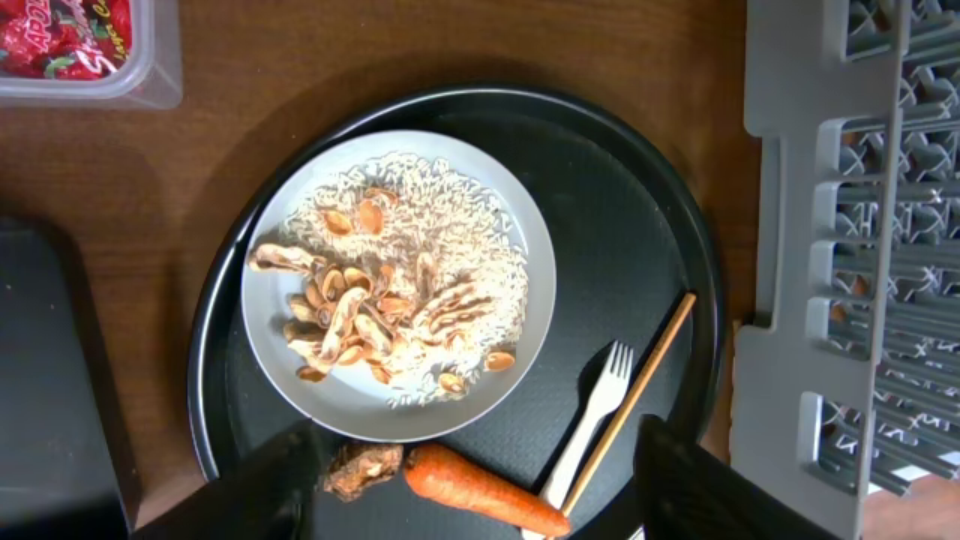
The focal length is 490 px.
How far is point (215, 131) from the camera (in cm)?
26.5
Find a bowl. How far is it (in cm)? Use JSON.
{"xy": [345, 402], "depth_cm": 29.9}
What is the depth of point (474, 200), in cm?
30.8
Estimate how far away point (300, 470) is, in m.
0.085
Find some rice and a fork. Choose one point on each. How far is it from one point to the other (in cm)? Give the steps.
Rice: at (447, 222), depth ≈ 29.8 cm
Fork: at (611, 384), depth ≈ 35.4 cm
Difference across the image ≈ 16.1 cm
Depth difference = 35.4 - 29.8 = 5.6 cm
Straight-line distance = sqrt(difference across the image^2 + depth difference^2) = sqrt(16.1^2 + 5.6^2) = 17.0 cm
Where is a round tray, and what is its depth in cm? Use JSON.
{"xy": [605, 186], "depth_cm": 34.3}
